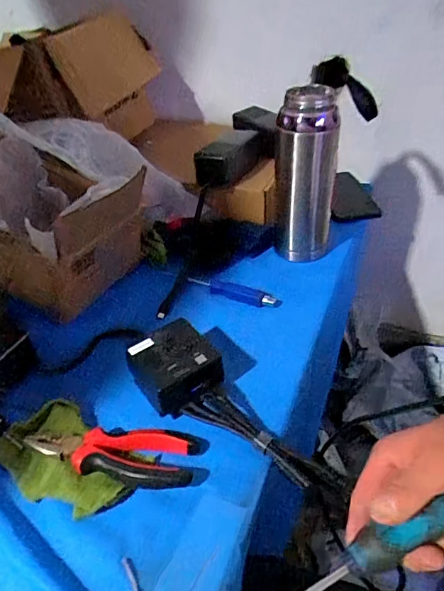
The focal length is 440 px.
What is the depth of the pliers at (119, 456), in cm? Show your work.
Edges: (23, 440), (208, 447)
Physical span across the line of sight ≈ 16.6 cm
Apparent span = √((208 − 23)² + (447 − 440)²) = 185 px
Distance = focal length × physical span / apparent span = 440 × 16.6 / 185 = 39.5 cm
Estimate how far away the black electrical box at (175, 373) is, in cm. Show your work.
Edges: (141, 390), (208, 340)
Physical span across the line of sight ≈ 8.7 cm
Apparent span = √((208 − 141)² + (390 − 340)²) = 84 px
Distance = focal length × physical span / apparent span = 440 × 8.7 / 84 = 45.6 cm
